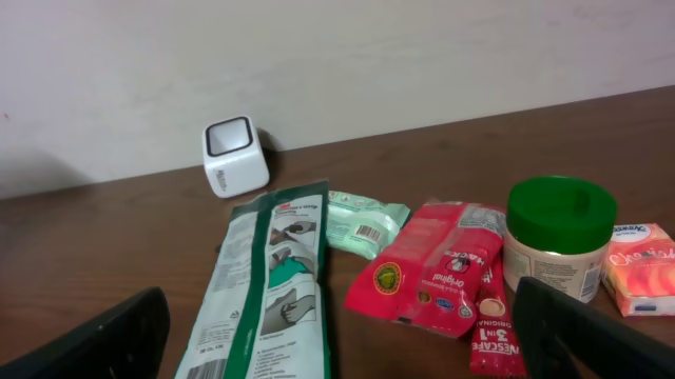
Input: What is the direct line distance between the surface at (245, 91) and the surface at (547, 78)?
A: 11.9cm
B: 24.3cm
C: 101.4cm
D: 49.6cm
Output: D
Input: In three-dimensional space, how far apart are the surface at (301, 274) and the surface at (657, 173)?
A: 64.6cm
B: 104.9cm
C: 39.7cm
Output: C
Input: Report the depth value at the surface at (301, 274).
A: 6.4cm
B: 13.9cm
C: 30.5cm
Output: C
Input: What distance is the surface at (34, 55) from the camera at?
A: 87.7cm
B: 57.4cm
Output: B
